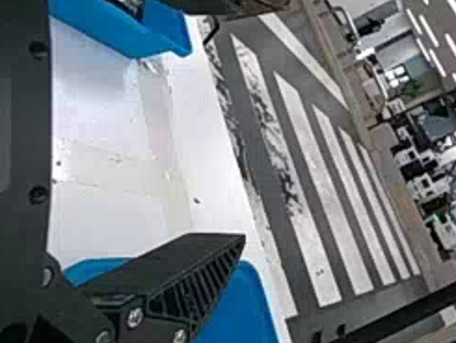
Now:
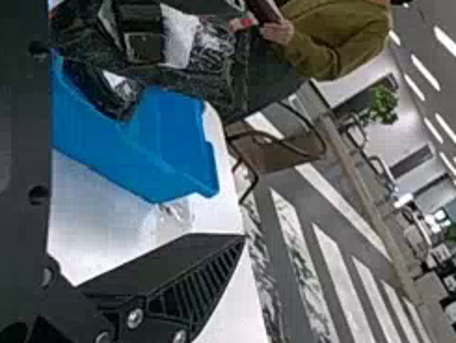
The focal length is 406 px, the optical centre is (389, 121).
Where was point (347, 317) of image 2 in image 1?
[305, 157]
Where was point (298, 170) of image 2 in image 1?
[261, 19]
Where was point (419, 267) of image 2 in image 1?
[374, 118]
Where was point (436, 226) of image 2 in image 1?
[394, 81]
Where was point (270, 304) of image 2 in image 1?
[236, 144]
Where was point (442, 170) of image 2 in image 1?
[406, 26]
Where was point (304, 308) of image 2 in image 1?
[266, 147]
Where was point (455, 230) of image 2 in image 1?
[412, 86]
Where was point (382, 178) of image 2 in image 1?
[345, 29]
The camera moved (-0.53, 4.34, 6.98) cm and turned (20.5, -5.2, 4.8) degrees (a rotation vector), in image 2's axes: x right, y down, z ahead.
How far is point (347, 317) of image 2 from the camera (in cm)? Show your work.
Same point in image 1: (305, 157)
Lens distortion: small
With the camera's turn undone = (305, 157) rotated by (-20.5, 5.2, -4.8) degrees = (346, 320)
Shift in y = 320 − 317 = 3 px, too small to triangulate
Depth ≈ 328.9 cm
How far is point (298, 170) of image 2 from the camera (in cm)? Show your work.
Same point in image 1: (261, 19)
Lens distortion: small
With the camera's turn undone = (261, 19) rotated by (-20.5, 5.2, -4.8) degrees = (301, 176)
Shift in y = 176 − 170 = 6 px, too small to triangulate
Depth ≈ 468.9 cm
